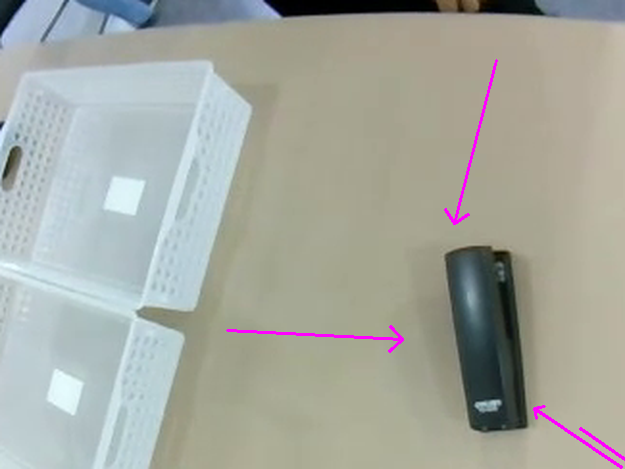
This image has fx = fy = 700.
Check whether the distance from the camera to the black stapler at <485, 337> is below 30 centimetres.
No
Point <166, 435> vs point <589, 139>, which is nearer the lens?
Point <589, 139> is the nearer one.
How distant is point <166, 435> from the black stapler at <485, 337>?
About 30.7 centimetres, straight-line.
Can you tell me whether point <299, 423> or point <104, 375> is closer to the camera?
Point <299, 423> is in front.
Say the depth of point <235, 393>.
Roughly 55.4 centimetres from the viewpoint.
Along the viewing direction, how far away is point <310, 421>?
The depth is 51.3 centimetres.
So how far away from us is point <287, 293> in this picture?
Around 55.5 centimetres.
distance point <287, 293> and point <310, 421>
It comes to 10.5 centimetres.
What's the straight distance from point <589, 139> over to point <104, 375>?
Close to 47.3 centimetres.
